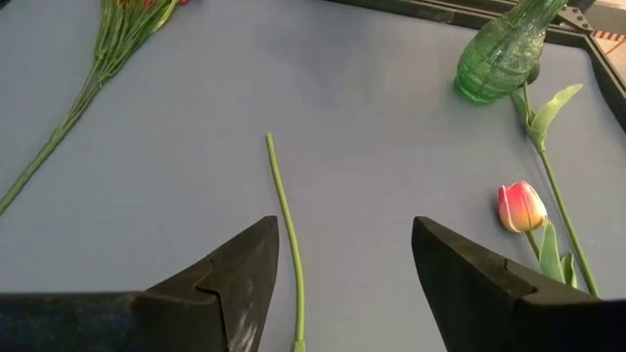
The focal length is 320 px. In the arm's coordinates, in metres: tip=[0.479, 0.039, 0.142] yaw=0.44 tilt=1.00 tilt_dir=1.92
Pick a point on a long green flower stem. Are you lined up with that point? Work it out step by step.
Long green flower stem: at (300, 313)
Going straight down, the gripper lands at: (305, 317)
Error right in the image ≈ -0.003 m
Error up in the image ≈ 0.003 m
Image right, in the arm's axes = (cos(yaw), sin(yaw)) = (cos(0.44), sin(0.44)) = (0.905, 0.426)
Image up, in the arm's axes = (-sin(yaw), cos(yaw)) = (-0.426, 0.905)
Move = error right * image right + error up * image up = -0.003 * (0.905, 0.426) + 0.003 * (-0.426, 0.905) = (-0.004, 0.001) m
New position = tip + move = (0.479, 0.039) + (-0.004, 0.001) = (0.475, 0.040) m
Distance to move = sqrt((-0.004)^2 + 0.001^2) = 0.004 m
Lined up (within 0.02 m)? 0.004 < 0.02, so yes
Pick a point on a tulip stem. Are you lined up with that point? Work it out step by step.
Tulip stem: at (529, 234)
Going straight down, the gripper lands at: (305, 317)
Error right in the image ≈ 0.196 m
Error up in the image ≈ 0.074 m
Image right, in the arm's axes = (cos(yaw), sin(yaw)) = (cos(0.44), sin(0.44)) = (0.905, 0.426)
Image up, in the arm's axes = (-sin(yaw), cos(yaw)) = (-0.426, 0.905)
Move = error right * image right + error up * image up = 0.196 * (0.905, 0.426) + 0.074 * (-0.426, 0.905) = (0.146, 0.150) m
New position = tip + move = (0.479, 0.039) + (0.146, 0.150) = (0.625, 0.189) m
Distance to move = sqrt(0.146^2 + 0.150^2) = 0.209 m
Lined up (within 0.02 m)? 0.209 >= 0.02, so no
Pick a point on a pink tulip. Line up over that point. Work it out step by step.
Pink tulip: at (520, 205)
Going straight down, the gripper lands at: (305, 317)
Error right in the image ≈ 0.184 m
Error up in the image ≈ 0.092 m
Image right, in the arm's axes = (cos(yaw), sin(yaw)) = (cos(0.44), sin(0.44)) = (0.905, 0.426)
Image up, in the arm's axes = (-sin(yaw), cos(yaw)) = (-0.426, 0.905)
Move = error right * image right + error up * image up = 0.184 * (0.905, 0.426) + 0.092 * (-0.426, 0.905) = (0.127, 0.162) m
New position = tip + move = (0.479, 0.039) + (0.127, 0.162) = (0.606, 0.201) m
Distance to move = sqrt(0.127^2 + 0.162^2) = 0.206 m
Already lined up (within 0.02 m)? 0.206 >= 0.02, so no
